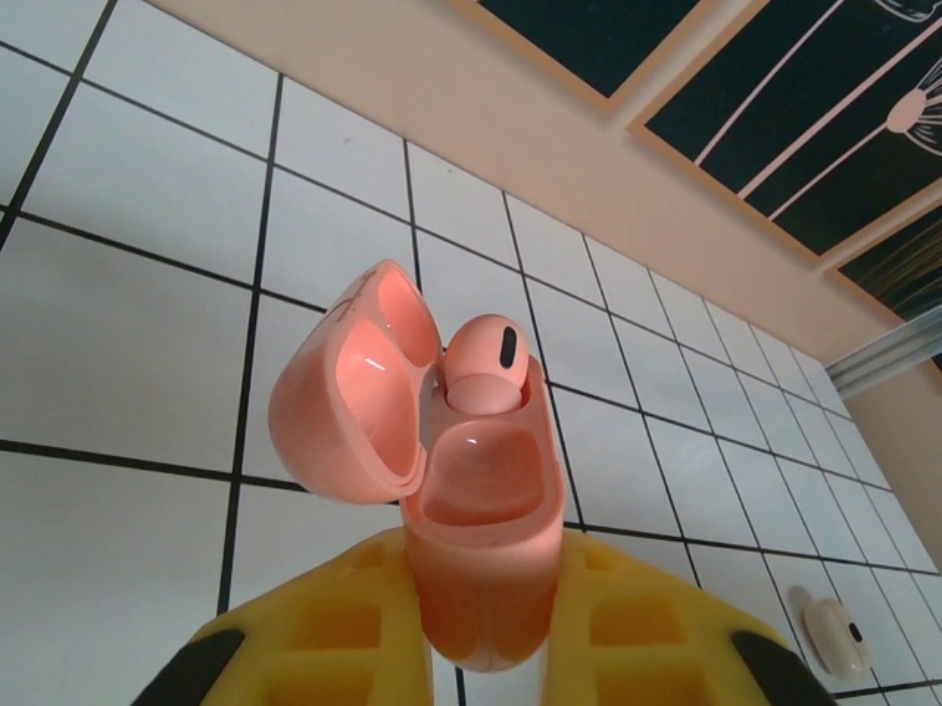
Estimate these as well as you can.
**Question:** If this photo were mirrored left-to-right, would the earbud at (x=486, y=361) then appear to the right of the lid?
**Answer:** No.

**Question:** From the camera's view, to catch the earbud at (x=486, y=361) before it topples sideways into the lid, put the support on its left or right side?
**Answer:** Left.

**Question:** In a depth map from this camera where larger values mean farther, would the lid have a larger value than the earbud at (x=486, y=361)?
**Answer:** No.

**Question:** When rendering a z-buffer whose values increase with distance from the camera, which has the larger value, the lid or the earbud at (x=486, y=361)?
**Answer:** The earbud.

